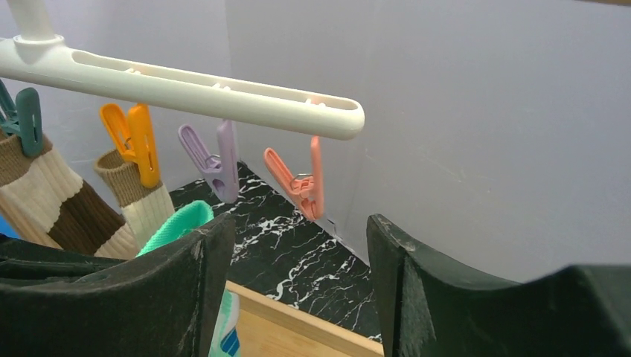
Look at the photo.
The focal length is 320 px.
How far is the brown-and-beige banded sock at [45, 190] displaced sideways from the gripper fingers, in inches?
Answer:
left 8.1in
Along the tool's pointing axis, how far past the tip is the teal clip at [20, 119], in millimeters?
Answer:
about 90mm
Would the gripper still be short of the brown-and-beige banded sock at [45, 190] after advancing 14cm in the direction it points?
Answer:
no
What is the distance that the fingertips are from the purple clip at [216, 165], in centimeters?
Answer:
about 8.9cm
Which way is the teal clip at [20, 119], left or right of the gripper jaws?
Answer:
left
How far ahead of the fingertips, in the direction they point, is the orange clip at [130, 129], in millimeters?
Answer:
about 73mm
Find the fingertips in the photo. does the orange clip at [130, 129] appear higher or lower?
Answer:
higher
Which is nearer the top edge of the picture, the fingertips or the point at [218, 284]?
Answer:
the fingertips
